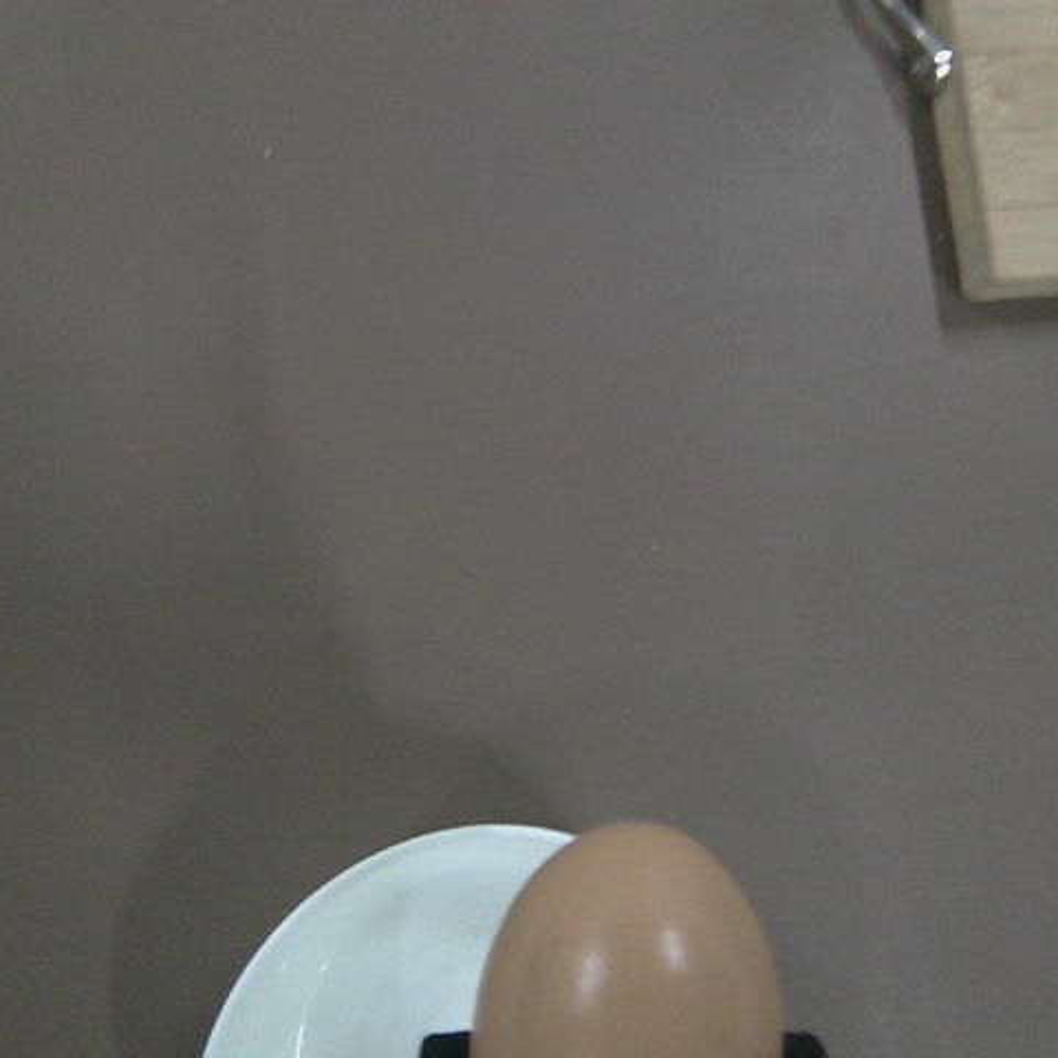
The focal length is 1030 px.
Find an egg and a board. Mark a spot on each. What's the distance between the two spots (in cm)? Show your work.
Egg: at (631, 948), depth ~ 15.0 cm
Board: at (1028, 115), depth ~ 29.0 cm
Difference across the image ~ 21.8 cm
Depth difference = 29.0 - 15.0 = 14.0 cm
Straight-line distance = sqrt(difference across the image**2 + depth difference**2) = sqrt(21.8**2 + 14.0**2) = 25.9 cm
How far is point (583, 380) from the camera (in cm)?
28.3
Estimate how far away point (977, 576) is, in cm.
29.1
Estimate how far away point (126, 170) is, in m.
0.27
